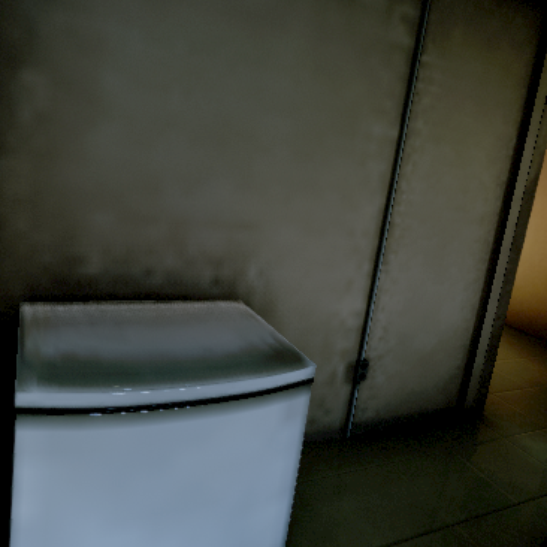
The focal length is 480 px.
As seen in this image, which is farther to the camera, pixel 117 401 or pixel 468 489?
pixel 468 489

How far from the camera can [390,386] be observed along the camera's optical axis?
124 inches

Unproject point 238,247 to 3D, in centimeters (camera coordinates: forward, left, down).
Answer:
(239, 18, -14)

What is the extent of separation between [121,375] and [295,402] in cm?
61

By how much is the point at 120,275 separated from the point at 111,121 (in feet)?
2.22

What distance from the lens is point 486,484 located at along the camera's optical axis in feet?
9.26

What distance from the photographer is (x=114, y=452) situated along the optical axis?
1.42m

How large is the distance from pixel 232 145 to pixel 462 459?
2357 millimetres

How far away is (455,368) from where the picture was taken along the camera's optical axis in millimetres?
3401

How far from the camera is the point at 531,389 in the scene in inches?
166

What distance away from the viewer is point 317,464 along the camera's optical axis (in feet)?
9.13

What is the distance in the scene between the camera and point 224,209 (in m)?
2.30

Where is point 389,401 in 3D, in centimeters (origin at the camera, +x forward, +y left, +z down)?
(319, -76, 83)

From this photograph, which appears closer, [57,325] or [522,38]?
[57,325]

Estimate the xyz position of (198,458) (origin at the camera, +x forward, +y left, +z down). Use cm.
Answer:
(154, 24, 57)

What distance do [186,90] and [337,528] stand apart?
2.13 meters

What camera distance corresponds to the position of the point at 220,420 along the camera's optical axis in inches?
60.7

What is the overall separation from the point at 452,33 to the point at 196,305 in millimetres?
2055

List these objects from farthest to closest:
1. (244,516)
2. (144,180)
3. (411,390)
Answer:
(411,390)
(144,180)
(244,516)

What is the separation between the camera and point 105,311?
1.93 m

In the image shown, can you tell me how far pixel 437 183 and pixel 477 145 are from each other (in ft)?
1.23

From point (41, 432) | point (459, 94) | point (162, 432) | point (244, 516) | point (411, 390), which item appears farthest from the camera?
point (411, 390)

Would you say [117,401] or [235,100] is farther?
[235,100]
